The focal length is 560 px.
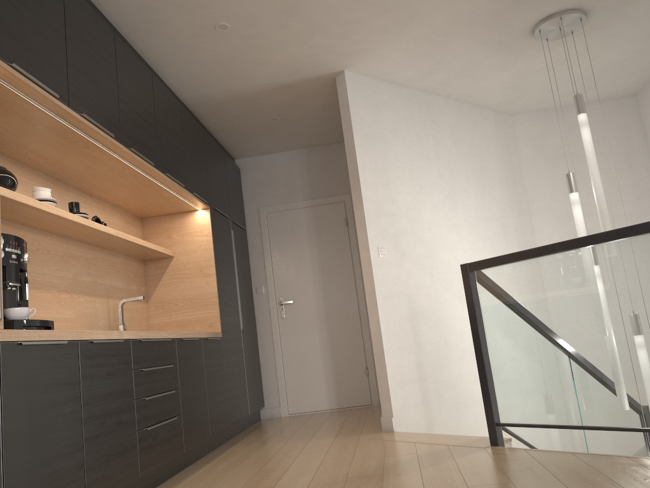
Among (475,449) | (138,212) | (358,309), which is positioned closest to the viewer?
(475,449)

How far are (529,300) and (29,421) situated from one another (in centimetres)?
233

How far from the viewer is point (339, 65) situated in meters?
4.26

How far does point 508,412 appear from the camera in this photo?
9.87 ft

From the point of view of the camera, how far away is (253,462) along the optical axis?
3453mm

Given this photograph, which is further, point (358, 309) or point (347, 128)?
point (358, 309)

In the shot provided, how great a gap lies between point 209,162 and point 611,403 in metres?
3.56

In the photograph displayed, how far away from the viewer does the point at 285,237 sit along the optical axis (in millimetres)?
5840

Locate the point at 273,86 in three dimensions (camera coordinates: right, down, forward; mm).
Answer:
(-405, -1250, 4462)

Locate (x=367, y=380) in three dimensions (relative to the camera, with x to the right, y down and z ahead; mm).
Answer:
(414, 1334, 5517)

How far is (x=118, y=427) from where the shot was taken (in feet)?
8.80

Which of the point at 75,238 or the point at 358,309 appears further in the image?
the point at 358,309

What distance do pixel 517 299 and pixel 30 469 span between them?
2.34 meters

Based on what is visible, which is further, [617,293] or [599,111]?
[599,111]

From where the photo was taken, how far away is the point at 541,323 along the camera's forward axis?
9.39 feet

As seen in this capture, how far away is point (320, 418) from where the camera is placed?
200 inches

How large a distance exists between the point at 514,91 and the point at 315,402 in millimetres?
3500

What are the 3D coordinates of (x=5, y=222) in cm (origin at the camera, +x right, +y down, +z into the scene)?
(-170, -12, 299)

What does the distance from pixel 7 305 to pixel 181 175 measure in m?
2.00

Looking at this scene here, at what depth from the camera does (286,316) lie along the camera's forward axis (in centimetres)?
571

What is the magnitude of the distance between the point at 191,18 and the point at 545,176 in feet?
12.4

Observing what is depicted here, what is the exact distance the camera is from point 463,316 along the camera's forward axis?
460 centimetres

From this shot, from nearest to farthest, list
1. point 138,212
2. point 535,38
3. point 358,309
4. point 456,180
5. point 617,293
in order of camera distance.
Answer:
point 617,293 → point 535,38 → point 138,212 → point 456,180 → point 358,309
